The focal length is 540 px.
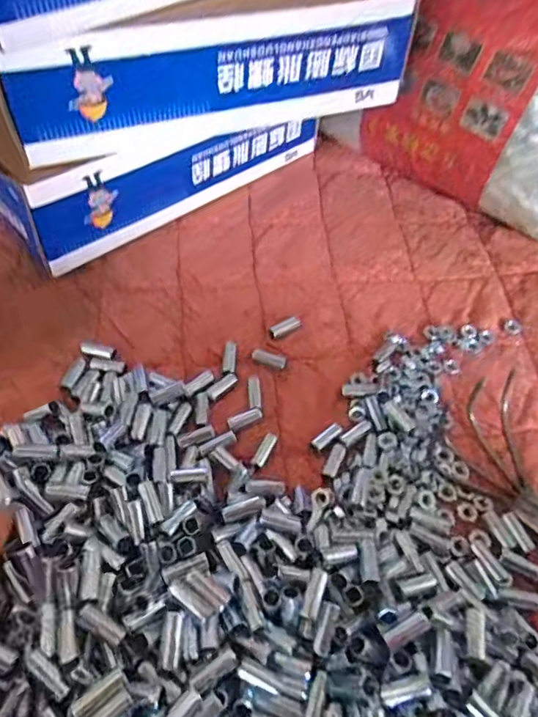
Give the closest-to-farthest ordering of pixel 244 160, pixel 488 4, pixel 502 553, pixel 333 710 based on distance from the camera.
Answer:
pixel 333 710
pixel 502 553
pixel 488 4
pixel 244 160

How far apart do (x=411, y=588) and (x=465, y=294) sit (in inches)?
13.20

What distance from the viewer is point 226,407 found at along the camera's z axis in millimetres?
504

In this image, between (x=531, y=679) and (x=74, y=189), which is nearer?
(x=531, y=679)

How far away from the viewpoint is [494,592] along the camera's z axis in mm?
416

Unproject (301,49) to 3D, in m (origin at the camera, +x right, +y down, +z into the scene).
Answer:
(0.031, -0.290, 0.510)

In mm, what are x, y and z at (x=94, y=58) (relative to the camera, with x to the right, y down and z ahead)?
(-145, -249, 452)

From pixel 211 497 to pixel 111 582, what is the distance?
100mm

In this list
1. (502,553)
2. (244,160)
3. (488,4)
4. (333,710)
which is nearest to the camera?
(333,710)

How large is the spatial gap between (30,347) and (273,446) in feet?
0.858

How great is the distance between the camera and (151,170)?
565 mm

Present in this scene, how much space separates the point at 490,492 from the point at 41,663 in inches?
14.42

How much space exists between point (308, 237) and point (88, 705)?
1.625 feet

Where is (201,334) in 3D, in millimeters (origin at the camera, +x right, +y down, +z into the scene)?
(-69, -24, 556)

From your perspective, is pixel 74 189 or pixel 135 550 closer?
pixel 135 550

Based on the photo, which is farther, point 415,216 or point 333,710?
point 415,216

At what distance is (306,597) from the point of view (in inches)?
15.27

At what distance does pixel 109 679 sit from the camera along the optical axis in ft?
1.095

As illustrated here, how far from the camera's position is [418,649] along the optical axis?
1.203 ft

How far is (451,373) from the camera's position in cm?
54.2

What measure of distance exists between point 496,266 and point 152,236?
402mm

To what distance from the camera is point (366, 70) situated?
0.552 m

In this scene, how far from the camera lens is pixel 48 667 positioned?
1.095 ft
